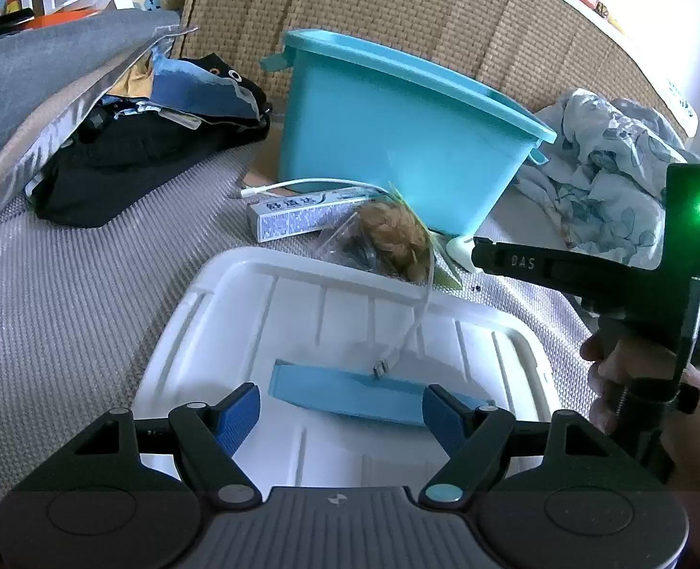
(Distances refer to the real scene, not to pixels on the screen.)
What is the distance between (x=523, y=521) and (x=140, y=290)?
0.231 metres

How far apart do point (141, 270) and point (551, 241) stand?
0.467 m

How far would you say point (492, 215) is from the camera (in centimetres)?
45.7

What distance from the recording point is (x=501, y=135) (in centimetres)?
27.4

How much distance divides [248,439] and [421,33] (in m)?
0.613

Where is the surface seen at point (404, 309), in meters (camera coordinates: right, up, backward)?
(0.037, -0.017, -0.240)

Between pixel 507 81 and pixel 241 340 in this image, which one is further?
pixel 507 81

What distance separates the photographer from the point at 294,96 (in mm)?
276

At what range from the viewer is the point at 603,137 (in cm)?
34.2

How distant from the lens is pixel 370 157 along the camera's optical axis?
12.07 inches

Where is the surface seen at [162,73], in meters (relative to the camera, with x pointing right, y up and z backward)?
(-0.224, 0.260, -0.332)

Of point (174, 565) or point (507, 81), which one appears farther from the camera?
point (507, 81)

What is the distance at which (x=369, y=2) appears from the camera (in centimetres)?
44.4

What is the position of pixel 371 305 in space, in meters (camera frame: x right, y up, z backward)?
(0.014, -0.014, -0.234)

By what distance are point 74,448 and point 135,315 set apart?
0.470 ft

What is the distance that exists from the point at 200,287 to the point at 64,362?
0.095 m

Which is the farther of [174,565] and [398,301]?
[398,301]

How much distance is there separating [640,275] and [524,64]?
1.902 feet

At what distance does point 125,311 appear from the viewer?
0.187 m

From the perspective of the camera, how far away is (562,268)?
5.50 inches

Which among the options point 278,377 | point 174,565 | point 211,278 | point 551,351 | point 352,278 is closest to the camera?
point 174,565

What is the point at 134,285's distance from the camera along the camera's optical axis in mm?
203

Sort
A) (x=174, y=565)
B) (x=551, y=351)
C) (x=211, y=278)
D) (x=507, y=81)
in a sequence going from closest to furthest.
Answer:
(x=174, y=565)
(x=211, y=278)
(x=551, y=351)
(x=507, y=81)
